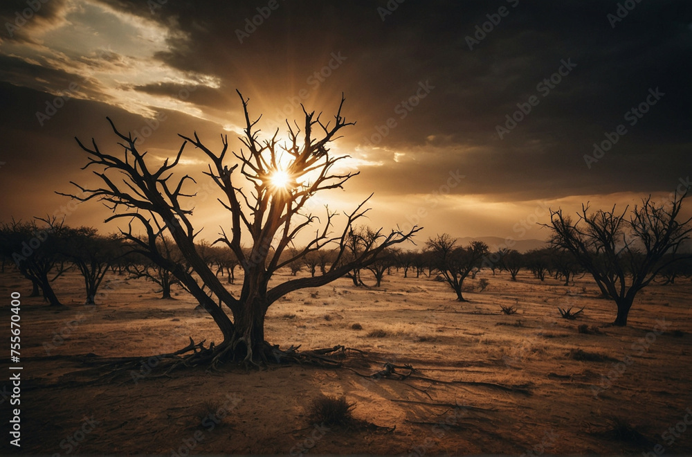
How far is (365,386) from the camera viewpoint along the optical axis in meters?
7.12

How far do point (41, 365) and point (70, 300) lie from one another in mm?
20389

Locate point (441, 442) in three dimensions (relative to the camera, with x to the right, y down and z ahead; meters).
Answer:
(1.53, 3.41, 4.82)

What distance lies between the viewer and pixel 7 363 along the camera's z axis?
7766 millimetres

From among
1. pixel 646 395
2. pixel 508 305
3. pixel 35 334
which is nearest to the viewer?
pixel 646 395

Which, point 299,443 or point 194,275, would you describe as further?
point 194,275

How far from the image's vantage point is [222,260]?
48688 millimetres

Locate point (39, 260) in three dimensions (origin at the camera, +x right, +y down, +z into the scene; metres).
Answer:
(-20.76, 2.13, 20.44)

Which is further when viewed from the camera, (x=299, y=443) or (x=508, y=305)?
(x=508, y=305)

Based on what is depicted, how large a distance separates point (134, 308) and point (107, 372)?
1549 cm

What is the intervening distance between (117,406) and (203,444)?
2280 mm

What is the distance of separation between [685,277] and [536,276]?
27.5m

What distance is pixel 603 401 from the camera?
6.66 metres

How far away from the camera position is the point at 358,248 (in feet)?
174

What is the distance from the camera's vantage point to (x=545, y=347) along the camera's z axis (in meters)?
11.5

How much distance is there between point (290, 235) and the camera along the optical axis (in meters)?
8.60

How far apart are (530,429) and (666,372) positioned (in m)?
6.97

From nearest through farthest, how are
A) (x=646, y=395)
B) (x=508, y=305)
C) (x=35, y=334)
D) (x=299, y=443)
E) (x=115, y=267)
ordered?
(x=299, y=443) < (x=646, y=395) < (x=35, y=334) < (x=508, y=305) < (x=115, y=267)

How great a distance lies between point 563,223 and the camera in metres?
17.0

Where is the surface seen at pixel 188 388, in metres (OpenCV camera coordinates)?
(-3.32, 3.38, 6.36)

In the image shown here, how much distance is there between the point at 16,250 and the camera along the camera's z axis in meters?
18.2

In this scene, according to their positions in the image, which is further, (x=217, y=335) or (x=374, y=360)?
(x=217, y=335)

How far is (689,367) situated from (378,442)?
11.1 m
